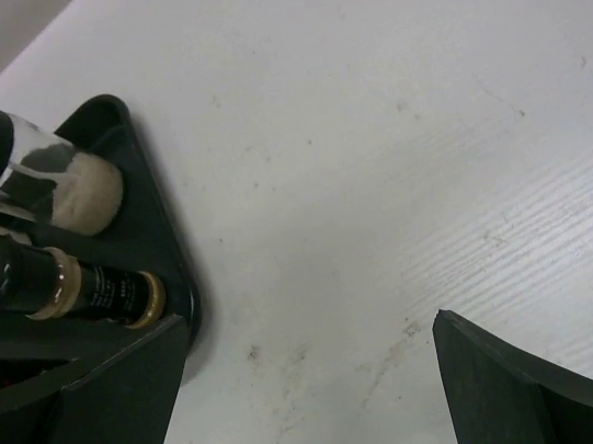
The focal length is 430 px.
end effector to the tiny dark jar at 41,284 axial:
55 millimeters
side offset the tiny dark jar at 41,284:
141 millimeters to the left
